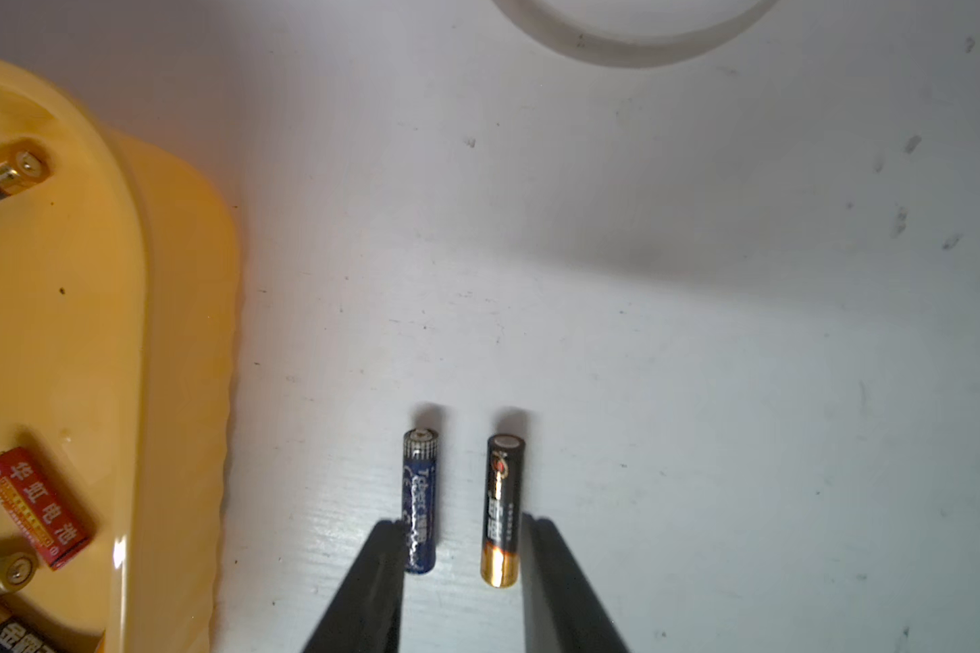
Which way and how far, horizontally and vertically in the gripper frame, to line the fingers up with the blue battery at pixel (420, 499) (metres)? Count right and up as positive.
[-0.014, -0.051]
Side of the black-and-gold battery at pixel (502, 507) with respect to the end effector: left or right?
right
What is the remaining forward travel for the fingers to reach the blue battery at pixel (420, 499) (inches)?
2.1
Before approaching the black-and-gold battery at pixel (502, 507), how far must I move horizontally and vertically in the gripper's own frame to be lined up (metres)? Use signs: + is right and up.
[0.016, -0.051]
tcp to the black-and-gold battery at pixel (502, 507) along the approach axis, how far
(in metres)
0.049
